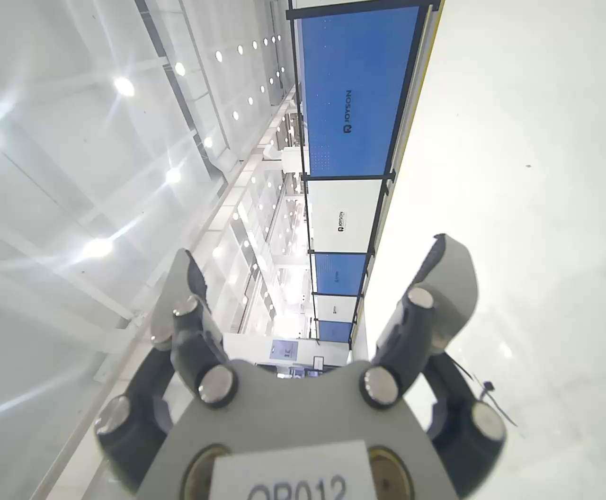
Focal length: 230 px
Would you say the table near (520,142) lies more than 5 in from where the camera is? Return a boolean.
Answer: true
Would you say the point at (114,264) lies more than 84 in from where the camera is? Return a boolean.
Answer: true
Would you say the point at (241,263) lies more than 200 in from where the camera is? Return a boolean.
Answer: true
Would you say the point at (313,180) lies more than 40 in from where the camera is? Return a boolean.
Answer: true
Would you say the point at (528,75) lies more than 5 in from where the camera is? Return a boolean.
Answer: true
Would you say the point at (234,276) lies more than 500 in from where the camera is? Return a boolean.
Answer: false
